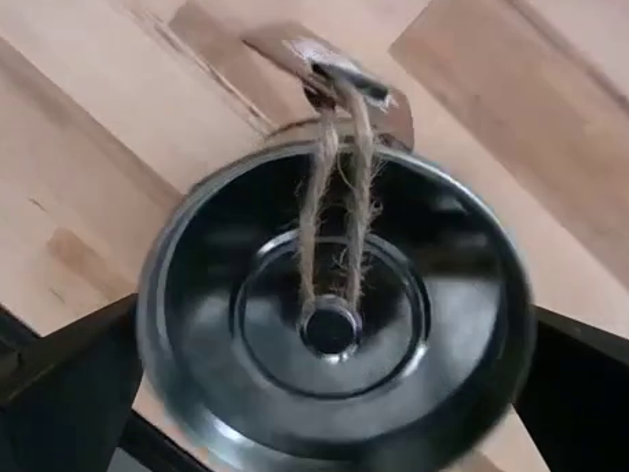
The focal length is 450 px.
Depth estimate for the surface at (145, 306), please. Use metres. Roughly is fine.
0.09
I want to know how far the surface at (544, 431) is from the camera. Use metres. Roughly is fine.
0.09
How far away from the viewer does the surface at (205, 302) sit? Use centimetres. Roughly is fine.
9
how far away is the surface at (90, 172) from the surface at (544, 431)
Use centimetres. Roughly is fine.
17
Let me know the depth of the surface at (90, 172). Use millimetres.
175
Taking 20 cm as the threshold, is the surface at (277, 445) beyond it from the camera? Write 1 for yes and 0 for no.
0
